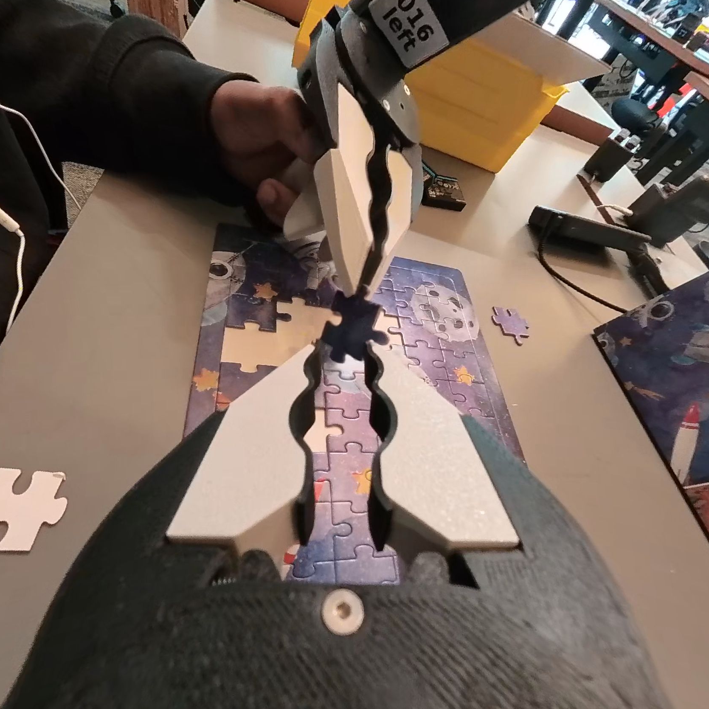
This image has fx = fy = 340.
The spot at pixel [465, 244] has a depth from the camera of 359 mm.
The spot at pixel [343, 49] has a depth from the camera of 178 mm.
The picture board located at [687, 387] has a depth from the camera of 276 mm.
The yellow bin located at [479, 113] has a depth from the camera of 418 mm.
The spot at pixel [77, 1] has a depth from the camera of 1848 mm.
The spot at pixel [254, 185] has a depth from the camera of 255 mm.
